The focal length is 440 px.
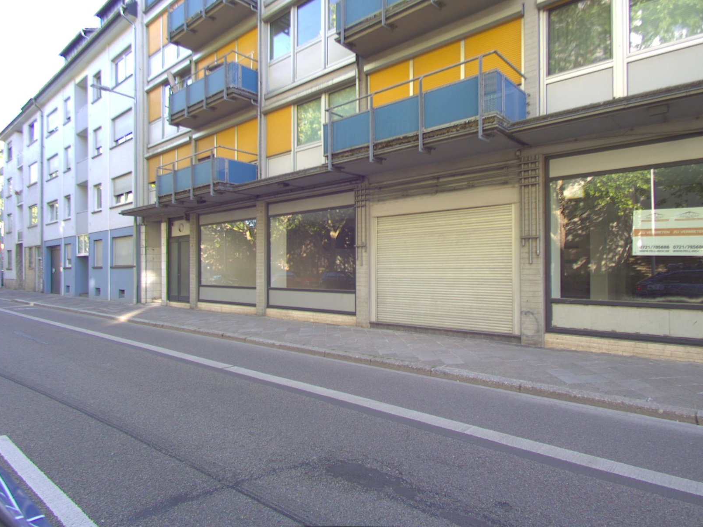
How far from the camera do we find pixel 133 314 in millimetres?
15326

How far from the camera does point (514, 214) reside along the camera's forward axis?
8.24 m

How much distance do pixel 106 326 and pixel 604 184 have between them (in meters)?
13.2

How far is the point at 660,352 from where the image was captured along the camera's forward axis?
6.74 metres

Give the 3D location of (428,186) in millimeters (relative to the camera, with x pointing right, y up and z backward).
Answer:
(1643, 1614, -9433)

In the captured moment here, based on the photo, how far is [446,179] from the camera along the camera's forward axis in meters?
9.14

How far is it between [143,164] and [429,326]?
583 inches

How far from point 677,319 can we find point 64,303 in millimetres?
23708

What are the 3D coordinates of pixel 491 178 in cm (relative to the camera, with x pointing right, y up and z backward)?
(271, 160, -852)

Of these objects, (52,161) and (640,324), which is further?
(52,161)

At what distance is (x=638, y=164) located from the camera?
693 centimetres

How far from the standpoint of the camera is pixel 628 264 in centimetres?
1370

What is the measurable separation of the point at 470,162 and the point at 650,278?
13.5 m

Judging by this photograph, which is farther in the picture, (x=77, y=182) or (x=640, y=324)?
(x=77, y=182)

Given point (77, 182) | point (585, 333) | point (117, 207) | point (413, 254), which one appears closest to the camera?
point (585, 333)

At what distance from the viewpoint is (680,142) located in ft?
21.7

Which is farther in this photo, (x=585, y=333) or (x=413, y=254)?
(x=413, y=254)

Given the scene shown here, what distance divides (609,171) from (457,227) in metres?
2.83

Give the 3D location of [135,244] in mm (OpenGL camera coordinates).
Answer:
(-9121, 767, -18430)

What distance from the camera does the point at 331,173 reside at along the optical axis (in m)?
10.1

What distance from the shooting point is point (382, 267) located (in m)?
10.3

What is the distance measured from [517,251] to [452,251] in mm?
1349

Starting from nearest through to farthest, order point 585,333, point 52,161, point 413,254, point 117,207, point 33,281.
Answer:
point 585,333
point 413,254
point 117,207
point 52,161
point 33,281
